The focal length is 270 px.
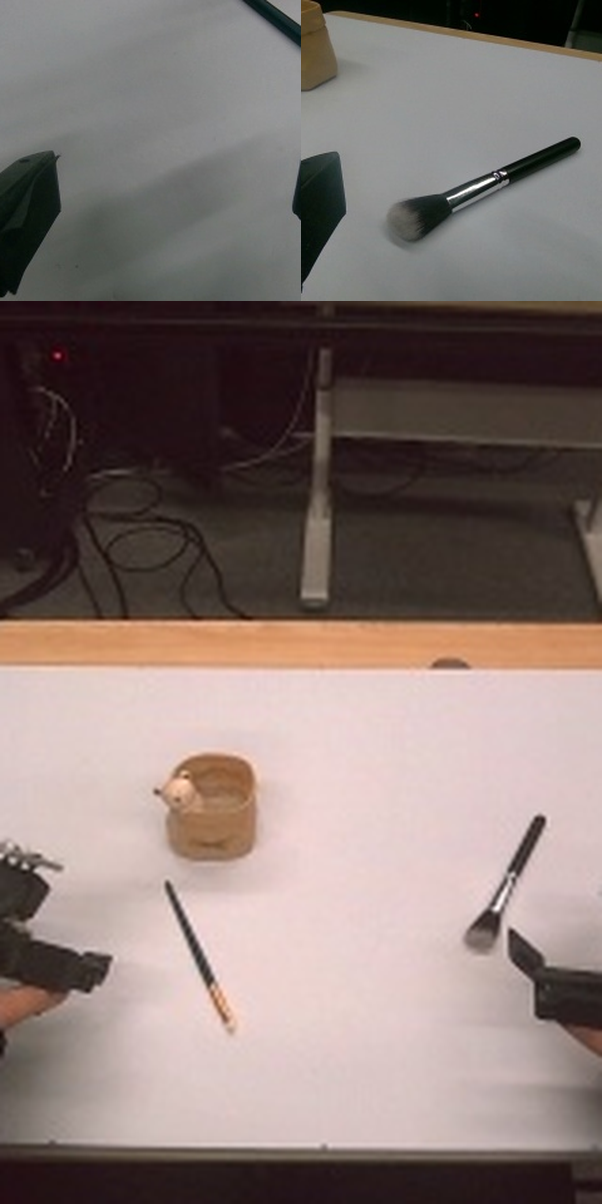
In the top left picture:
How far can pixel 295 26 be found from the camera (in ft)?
0.45

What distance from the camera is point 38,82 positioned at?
124 millimetres

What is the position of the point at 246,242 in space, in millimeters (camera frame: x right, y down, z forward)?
(43, 42, 122)

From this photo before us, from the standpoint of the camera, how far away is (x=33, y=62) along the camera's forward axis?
12.5 cm

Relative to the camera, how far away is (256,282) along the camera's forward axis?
120mm

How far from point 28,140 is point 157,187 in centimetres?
6.1

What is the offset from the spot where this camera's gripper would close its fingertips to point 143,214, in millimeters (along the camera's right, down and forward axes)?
(-13, 22, 7)

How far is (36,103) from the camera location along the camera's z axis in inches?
4.81

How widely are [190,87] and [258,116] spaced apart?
36mm

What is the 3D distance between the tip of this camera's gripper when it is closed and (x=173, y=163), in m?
0.01

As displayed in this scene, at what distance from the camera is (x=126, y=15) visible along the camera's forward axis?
0.434 feet

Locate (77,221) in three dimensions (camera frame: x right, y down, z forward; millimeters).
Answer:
(-31, 31, 117)

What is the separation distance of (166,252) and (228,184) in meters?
0.04

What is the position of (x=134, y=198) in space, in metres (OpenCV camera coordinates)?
(-0.007, 0.021, 0.120)

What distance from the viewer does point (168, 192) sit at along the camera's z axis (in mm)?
122

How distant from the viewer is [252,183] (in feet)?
0.41

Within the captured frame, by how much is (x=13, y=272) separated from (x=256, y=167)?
0.11m

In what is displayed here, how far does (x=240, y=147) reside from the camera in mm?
128

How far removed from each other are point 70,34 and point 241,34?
84 mm

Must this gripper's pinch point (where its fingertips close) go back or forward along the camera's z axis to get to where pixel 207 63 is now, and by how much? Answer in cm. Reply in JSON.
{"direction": "forward", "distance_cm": 2.0}

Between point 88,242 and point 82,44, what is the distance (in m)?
0.09

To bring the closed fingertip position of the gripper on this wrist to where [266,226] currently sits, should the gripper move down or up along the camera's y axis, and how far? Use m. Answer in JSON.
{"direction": "down", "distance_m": 0.028}
